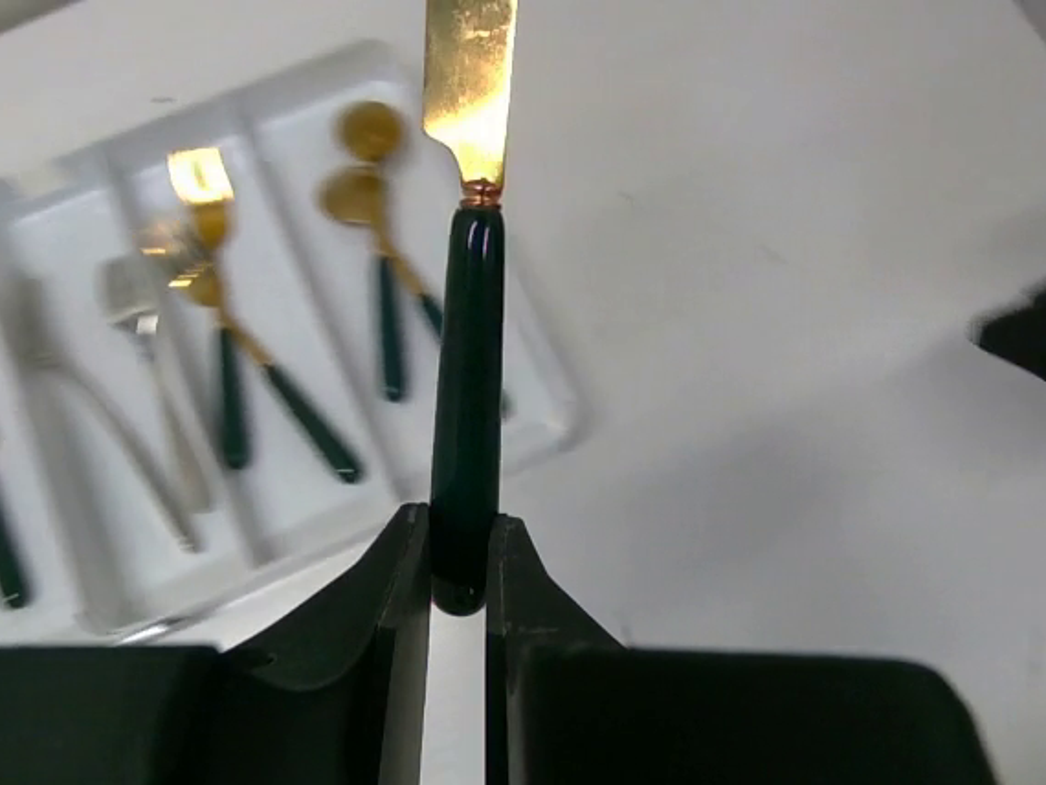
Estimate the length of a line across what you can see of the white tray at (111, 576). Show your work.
True span ≈ 27.4 cm
Edge pixels: (82, 151), (249, 593)
Span in pixels = √((249 − 82)² + (593 − 151)²) = 472 px
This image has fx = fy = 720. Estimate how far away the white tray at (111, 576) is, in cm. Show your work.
Depth = focal length × true span ÷ span in pixels = 720 × 27.4 ÷ 472 = 41.8 cm
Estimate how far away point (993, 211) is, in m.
0.43
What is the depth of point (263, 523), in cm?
39.3
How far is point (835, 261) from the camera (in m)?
0.43
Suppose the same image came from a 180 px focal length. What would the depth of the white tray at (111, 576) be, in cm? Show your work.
Depth = focal length × true span ÷ span in pixels = 180 × 27.4 ÷ 472 = 10.4 cm
